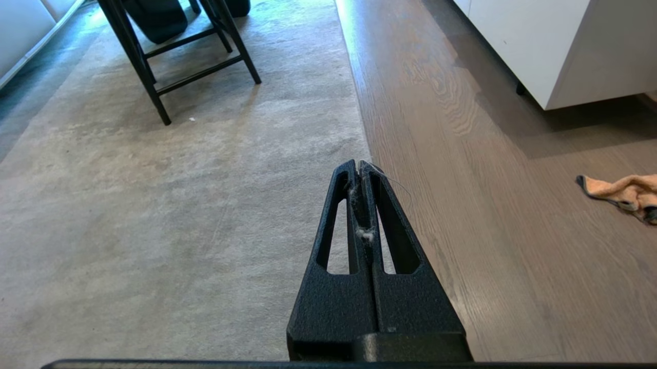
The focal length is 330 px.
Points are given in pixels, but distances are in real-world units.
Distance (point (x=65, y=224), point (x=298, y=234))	78 centimetres.
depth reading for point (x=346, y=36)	154 centimetres.
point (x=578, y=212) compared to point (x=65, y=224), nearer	Point (x=578, y=212).
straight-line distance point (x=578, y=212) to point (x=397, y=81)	74 centimetres.
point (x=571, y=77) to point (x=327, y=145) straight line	68 centimetres.
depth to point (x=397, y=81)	125 centimetres.
